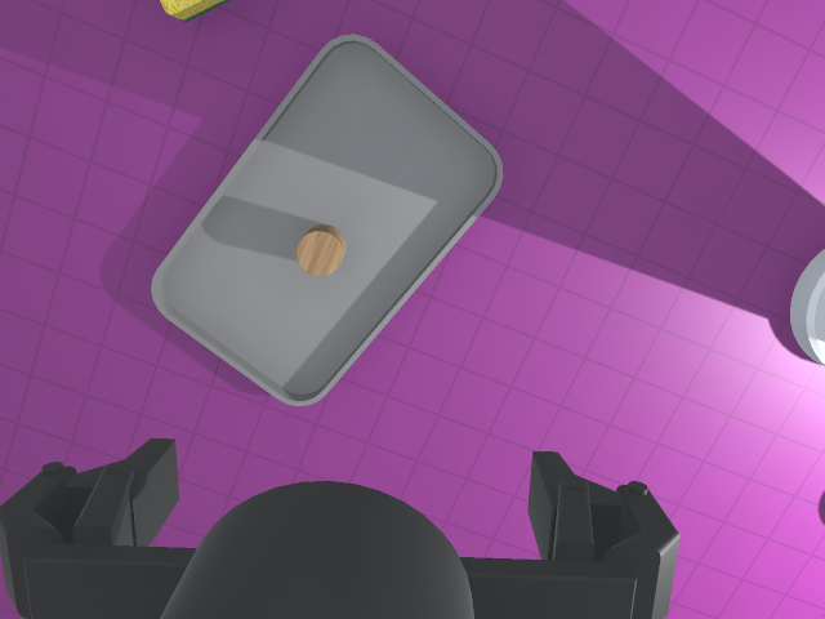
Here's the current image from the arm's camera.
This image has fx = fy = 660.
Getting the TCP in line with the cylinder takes 3.6 centimeters left and 2.8 centimeters up.
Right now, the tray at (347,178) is 23.2 centimeters from the gripper tips.
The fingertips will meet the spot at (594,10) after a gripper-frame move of 11.4 centimeters right, 15.6 centimeters up and 22.7 centimeters forward.
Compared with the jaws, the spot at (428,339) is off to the right.
